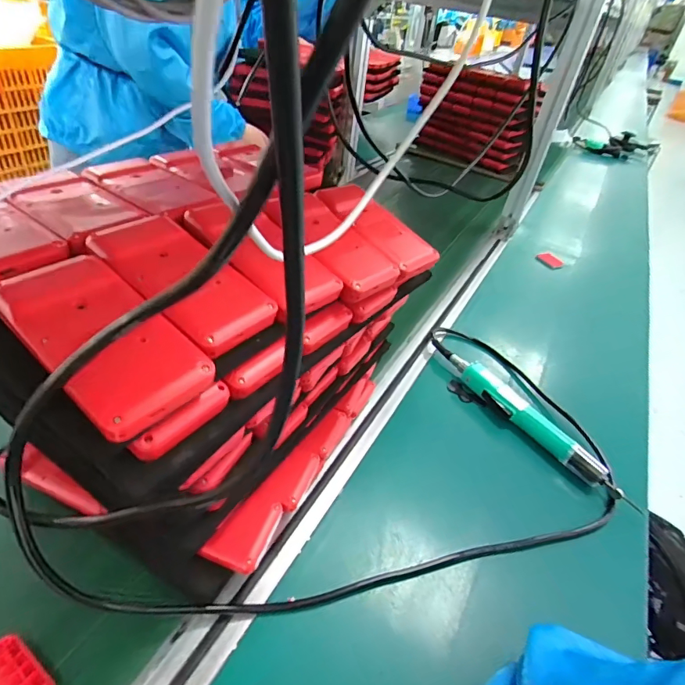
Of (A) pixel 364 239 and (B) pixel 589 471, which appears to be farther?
(B) pixel 589 471

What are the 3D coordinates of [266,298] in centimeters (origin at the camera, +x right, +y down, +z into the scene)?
(-5.0, -2.9, 28.8)

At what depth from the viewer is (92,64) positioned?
0.94 m

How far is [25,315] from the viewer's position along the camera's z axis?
9.12 inches

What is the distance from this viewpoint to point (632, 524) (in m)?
0.48

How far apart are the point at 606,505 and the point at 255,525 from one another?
15.61 inches

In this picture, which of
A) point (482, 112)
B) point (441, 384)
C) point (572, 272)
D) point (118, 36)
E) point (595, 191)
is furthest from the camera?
point (595, 191)

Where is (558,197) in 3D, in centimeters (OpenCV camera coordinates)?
(114.4, -76.7, 231.6)

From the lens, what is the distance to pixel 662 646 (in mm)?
665

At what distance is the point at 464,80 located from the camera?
48.93 inches

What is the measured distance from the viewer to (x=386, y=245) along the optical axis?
389 millimetres

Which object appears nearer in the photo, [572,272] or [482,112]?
[572,272]

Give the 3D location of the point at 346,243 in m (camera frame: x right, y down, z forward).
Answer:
(0.003, -0.082, 0.364)

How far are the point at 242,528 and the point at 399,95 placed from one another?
7.745 feet

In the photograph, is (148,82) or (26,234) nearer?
(26,234)

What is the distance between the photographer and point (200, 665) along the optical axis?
0.33 m

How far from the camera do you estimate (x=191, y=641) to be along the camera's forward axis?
34.4 centimetres

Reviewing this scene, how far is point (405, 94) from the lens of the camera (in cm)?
220.7

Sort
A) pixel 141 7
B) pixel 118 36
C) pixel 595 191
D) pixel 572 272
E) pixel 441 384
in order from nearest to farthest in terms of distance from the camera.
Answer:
pixel 141 7, pixel 441 384, pixel 118 36, pixel 572 272, pixel 595 191

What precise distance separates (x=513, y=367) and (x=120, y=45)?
953 millimetres

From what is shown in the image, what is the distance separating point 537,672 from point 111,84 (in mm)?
1209

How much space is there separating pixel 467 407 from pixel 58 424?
1.606 ft

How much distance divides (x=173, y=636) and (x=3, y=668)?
11.4cm
